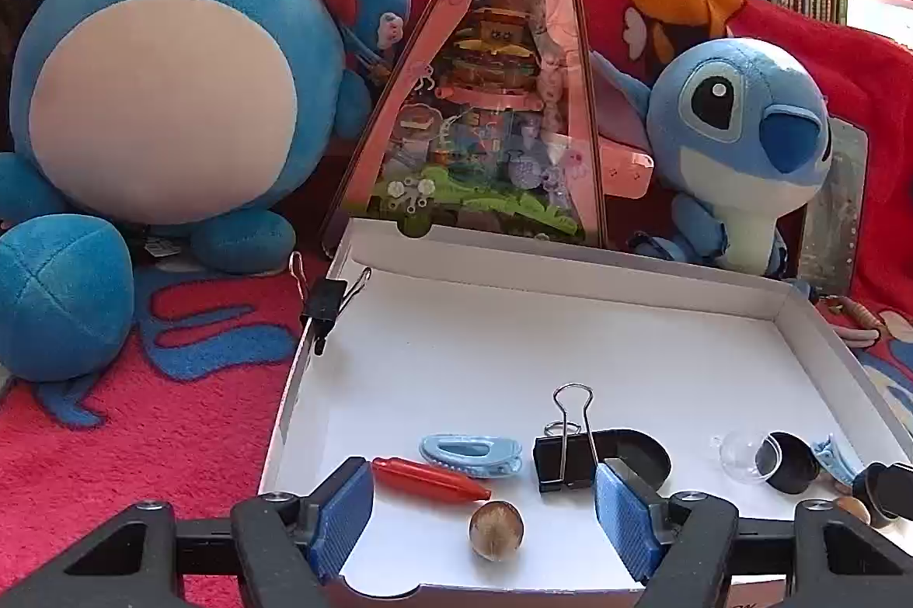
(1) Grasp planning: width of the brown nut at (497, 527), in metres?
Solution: ~0.019 metres
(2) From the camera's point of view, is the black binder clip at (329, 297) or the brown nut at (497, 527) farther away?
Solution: the black binder clip
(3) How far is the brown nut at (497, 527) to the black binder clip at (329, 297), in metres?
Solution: ~0.127 metres
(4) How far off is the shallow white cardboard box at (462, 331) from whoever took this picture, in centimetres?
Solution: ~30.7 centimetres
